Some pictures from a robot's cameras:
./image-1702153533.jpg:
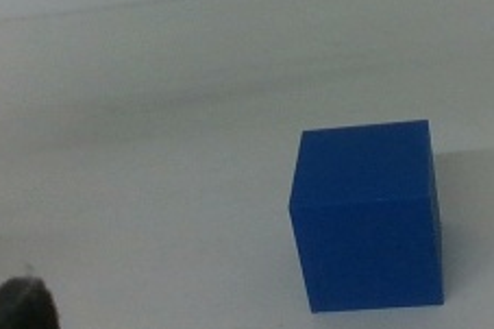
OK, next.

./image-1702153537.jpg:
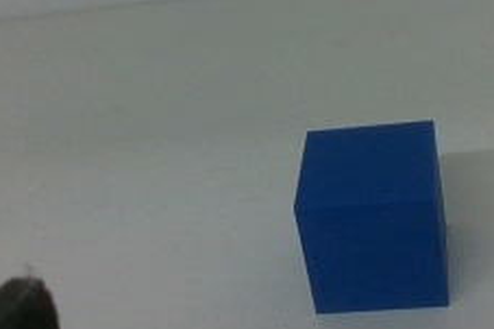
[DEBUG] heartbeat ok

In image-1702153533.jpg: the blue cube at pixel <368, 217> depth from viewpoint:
33 cm
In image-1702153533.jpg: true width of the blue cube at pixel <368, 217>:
5 cm
